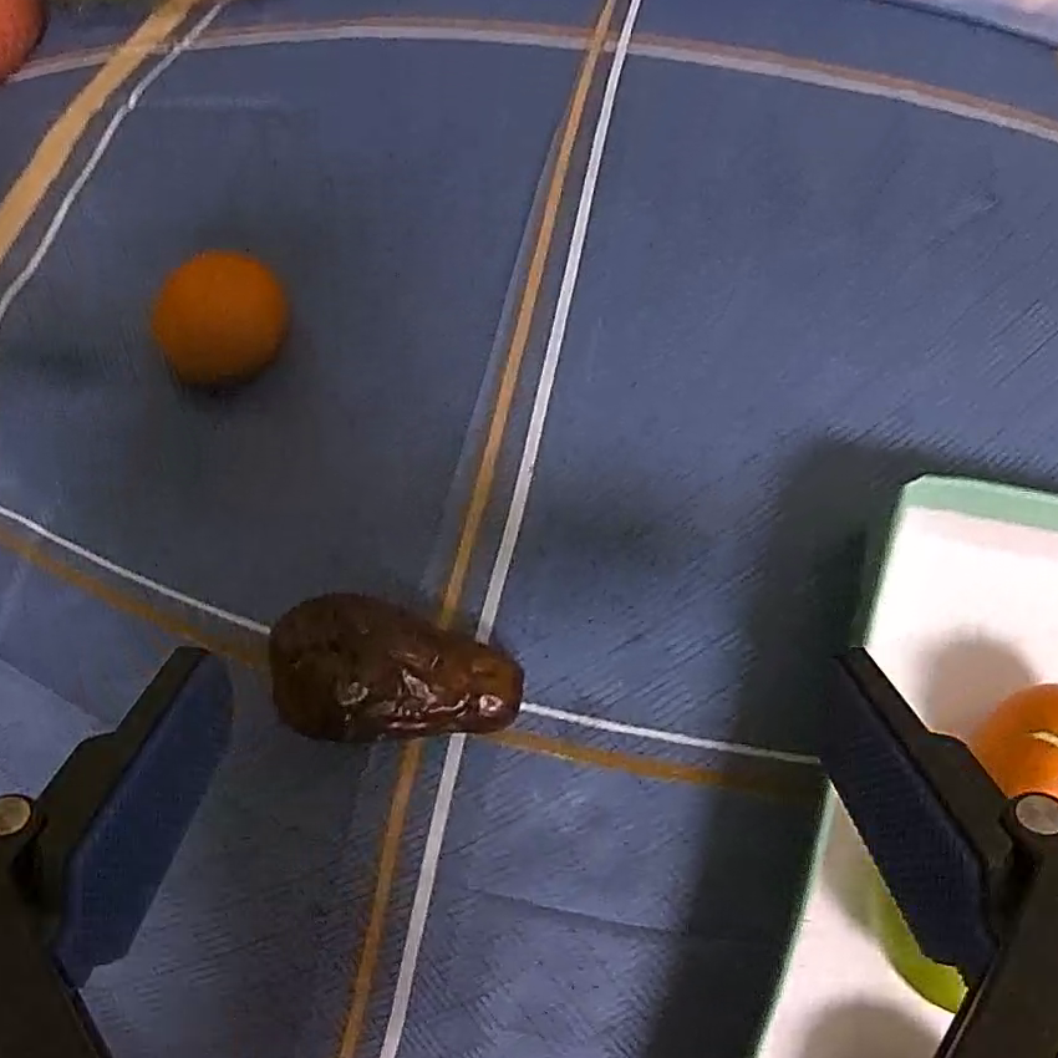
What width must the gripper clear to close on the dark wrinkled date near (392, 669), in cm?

approx. 3 cm

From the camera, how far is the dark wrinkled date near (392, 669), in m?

approx. 0.15 m

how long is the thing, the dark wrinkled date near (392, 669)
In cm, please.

approx. 5 cm

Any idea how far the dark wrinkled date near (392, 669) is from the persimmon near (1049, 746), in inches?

approx. 5 in

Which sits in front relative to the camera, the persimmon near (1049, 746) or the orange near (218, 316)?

the persimmon

